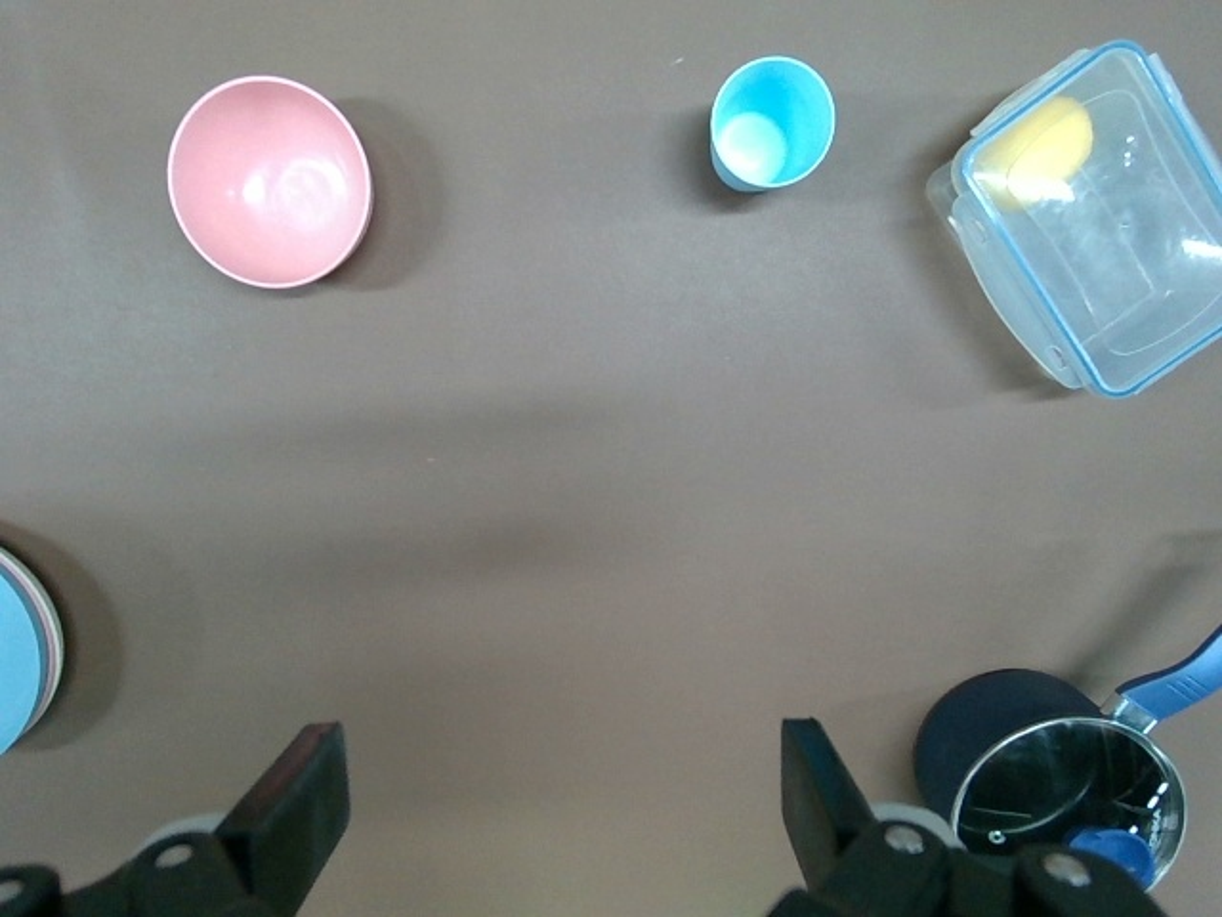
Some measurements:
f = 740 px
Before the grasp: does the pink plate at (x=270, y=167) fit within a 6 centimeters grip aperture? no
